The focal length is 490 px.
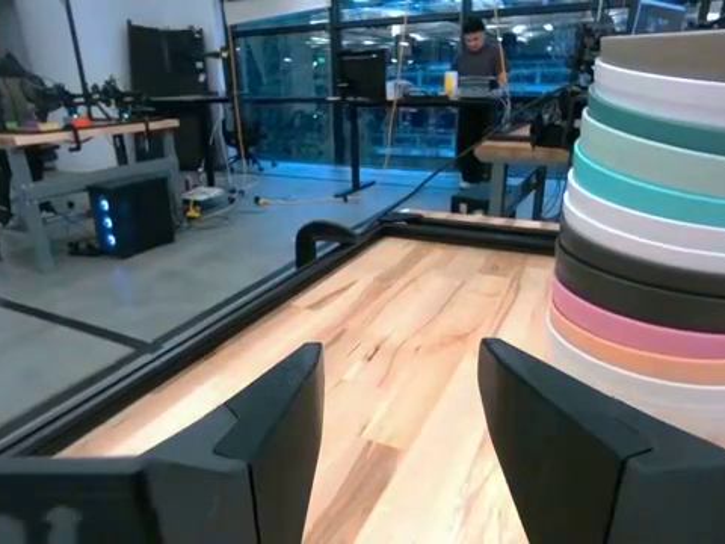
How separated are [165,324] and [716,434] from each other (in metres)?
2.465

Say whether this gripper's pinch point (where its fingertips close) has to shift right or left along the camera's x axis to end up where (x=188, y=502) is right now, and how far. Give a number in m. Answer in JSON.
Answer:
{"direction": "left", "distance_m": 0.023}

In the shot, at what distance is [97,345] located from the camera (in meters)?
2.238

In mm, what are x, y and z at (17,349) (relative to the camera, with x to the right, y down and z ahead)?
(-1603, 361, 2218)

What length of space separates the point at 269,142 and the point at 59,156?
1.943 meters

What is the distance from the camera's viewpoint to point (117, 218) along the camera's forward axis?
330.6 centimetres

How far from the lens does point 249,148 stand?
201.26 inches

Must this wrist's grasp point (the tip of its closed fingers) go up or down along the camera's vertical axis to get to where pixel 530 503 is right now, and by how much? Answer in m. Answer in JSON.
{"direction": "down", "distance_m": 0.019}

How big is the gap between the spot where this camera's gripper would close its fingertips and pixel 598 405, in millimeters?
45

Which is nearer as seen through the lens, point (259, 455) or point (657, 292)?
point (259, 455)

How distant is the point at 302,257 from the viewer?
765mm

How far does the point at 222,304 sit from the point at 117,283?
0.821m

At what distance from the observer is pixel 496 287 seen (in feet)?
2.013

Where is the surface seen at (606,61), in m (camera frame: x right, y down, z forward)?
(0.139, -0.120, 0.280)

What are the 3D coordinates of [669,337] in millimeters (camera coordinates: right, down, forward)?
(177, 38, 283)

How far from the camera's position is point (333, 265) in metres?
0.690

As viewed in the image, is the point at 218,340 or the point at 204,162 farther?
the point at 204,162

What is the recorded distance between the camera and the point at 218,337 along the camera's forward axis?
1.615 feet

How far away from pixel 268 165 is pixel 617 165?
17.122 feet

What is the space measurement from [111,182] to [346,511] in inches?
138.81

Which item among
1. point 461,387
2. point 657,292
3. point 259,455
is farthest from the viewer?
point 461,387

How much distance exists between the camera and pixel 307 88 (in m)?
4.715

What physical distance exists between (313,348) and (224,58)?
5.064 m

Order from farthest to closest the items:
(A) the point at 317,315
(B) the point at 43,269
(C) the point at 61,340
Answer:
(B) the point at 43,269 > (C) the point at 61,340 > (A) the point at 317,315

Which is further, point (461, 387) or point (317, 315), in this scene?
point (317, 315)

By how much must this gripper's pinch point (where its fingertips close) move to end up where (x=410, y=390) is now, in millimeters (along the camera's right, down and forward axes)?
(32, 80, 306)

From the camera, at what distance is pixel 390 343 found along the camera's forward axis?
492 millimetres
